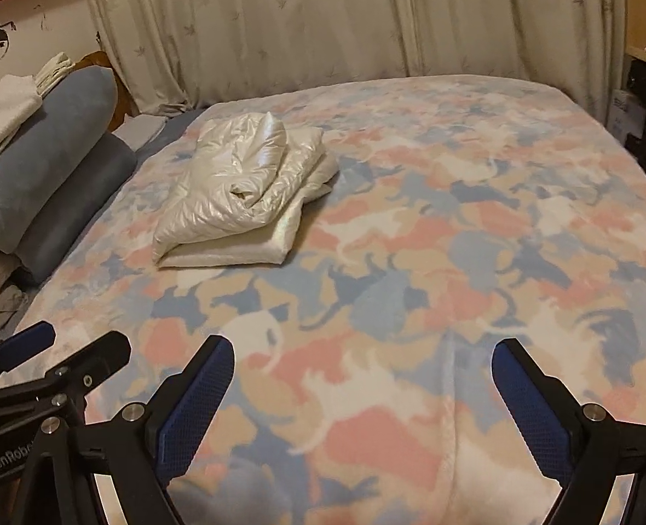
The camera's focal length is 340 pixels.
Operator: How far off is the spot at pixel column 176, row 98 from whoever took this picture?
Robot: approx. 189.4 centimeters
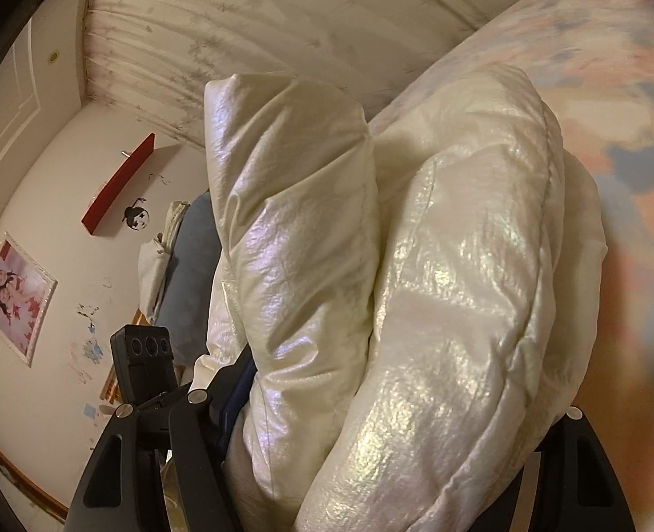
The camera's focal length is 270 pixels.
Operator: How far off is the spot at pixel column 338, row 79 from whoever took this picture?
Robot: approx. 120.3 centimeters
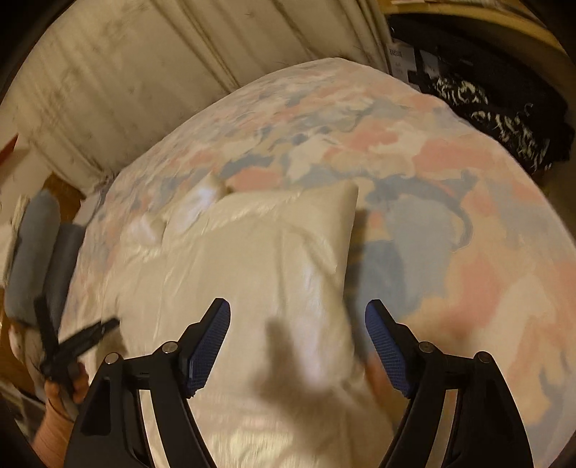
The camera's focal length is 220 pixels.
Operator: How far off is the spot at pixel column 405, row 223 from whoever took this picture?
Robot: approx. 26.5 centimeters
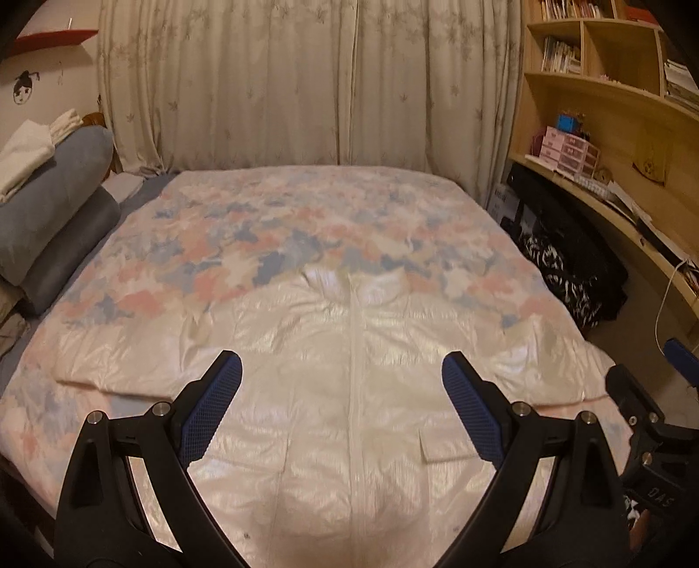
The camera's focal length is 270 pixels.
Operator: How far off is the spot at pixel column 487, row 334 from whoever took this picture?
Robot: approx. 53.0 centimeters
